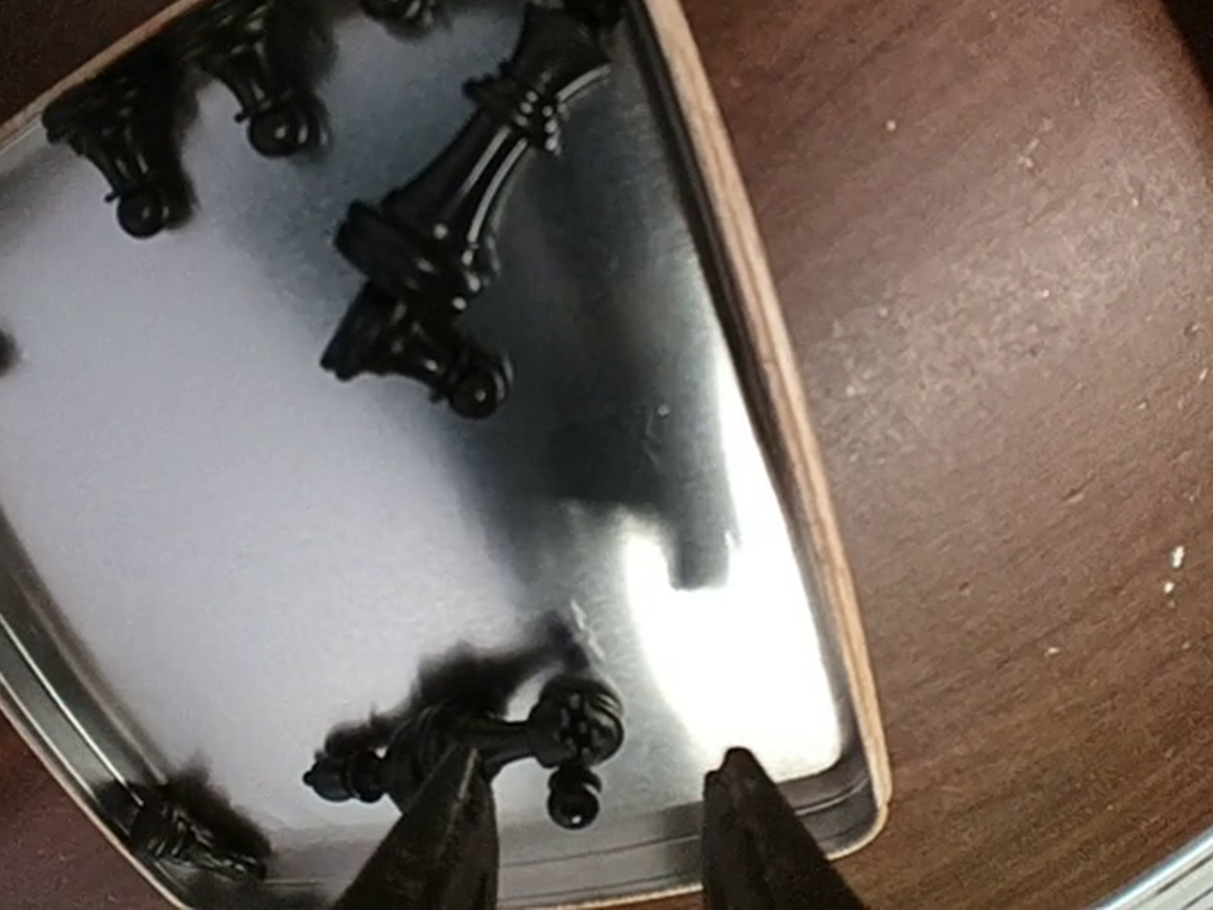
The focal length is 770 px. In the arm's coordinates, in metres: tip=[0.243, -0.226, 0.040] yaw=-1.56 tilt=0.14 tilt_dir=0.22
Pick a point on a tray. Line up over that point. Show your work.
Tray: at (201, 555)
Where the gripper would land: (604, 646)
Gap right in the image ≈ -0.071 m
Gap up in the image ≈ 0.014 m
Image right, in the arm's axes = (cos(yaw), sin(yaw)) = (cos(-1.56), sin(-1.56)) = (0.011, -1.000)
Image up, in the arm's axes = (-sin(yaw), cos(yaw)) = (1.000, 0.011)
Move = gap right × image right + gap up × image up = -0.071 × (0.011, -1.000) + 0.014 × (1.000, 0.011) = (0.013, 0.071) m
Goal = tip + move = (0.243, -0.226) + (0.013, 0.071) = (0.256, -0.155) m
Length of the move = √(0.013² + 0.071²) = 0.072 m
Lined up to begin with (within 0.02 m)? 0.072 ≥ 0.02, so no
